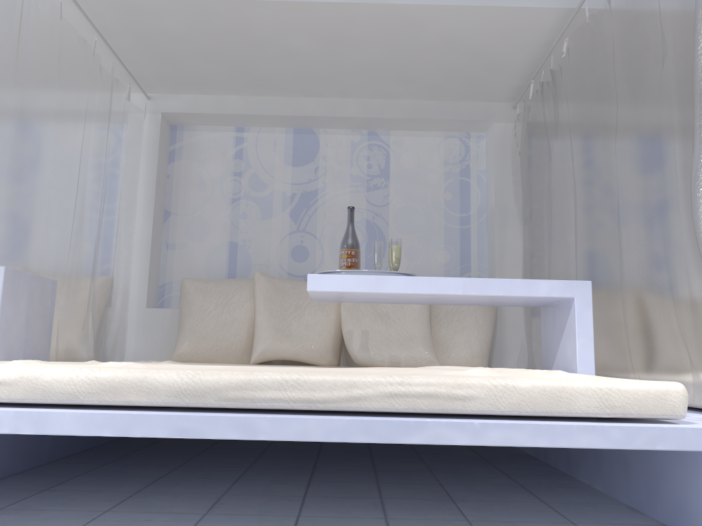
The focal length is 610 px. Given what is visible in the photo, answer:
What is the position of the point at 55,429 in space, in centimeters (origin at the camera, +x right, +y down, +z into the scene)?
(-69, 39, 141)

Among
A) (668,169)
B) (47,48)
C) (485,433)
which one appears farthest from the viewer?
(47,48)

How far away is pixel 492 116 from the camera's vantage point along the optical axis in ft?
12.0

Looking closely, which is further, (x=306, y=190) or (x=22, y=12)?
(x=306, y=190)

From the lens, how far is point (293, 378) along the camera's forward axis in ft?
4.78

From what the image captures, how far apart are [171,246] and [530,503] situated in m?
2.61

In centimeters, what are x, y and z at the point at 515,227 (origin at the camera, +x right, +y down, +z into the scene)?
(96, -21, 356)

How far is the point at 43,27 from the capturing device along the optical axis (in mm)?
2402

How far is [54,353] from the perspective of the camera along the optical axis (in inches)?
102

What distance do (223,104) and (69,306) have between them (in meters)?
1.56

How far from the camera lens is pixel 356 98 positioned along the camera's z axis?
145 inches

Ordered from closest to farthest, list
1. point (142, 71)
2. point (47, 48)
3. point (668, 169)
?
point (668, 169) < point (47, 48) < point (142, 71)

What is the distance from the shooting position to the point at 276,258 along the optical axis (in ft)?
12.2

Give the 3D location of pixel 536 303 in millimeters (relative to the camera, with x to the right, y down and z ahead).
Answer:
(767, 169, 2513)

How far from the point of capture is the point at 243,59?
10.6 feet

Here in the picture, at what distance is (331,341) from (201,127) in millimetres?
1631

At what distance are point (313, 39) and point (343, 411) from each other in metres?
2.08

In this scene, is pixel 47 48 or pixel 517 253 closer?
pixel 47 48

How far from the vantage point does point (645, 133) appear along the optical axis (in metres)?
2.03

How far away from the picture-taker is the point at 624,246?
6.85 ft

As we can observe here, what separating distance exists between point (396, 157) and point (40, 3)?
2112 mm

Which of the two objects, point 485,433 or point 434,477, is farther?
point 434,477

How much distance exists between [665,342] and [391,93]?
7.37ft
